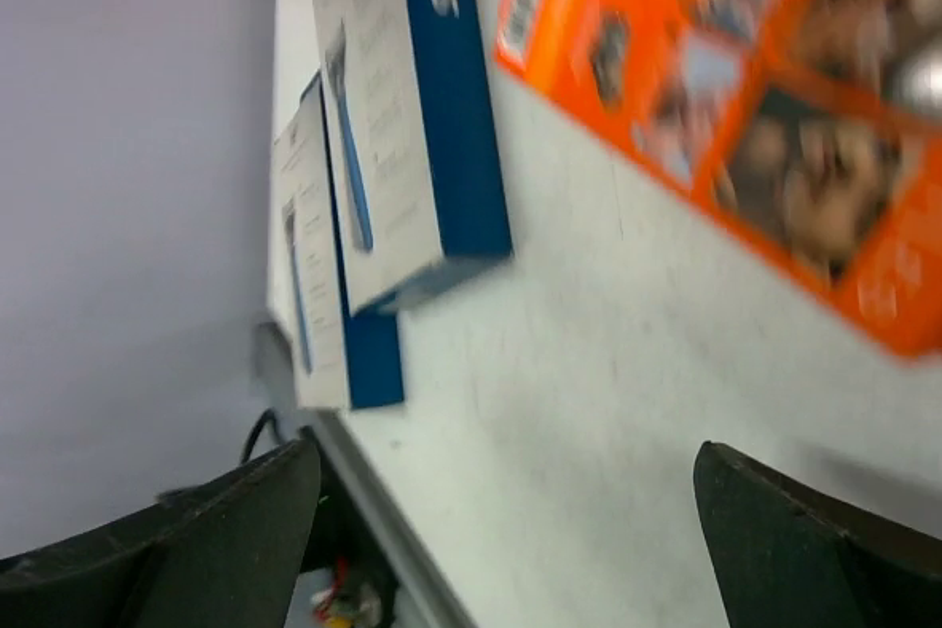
Could you tell me how far to the left or right the box at x=408, y=112 is from the fingers? Give it in centimetres.
left by 3.7 cm
Is the box at x=408, y=112 still farther away than 20 cm along the line the tool tip is pointing? Yes or no?
no
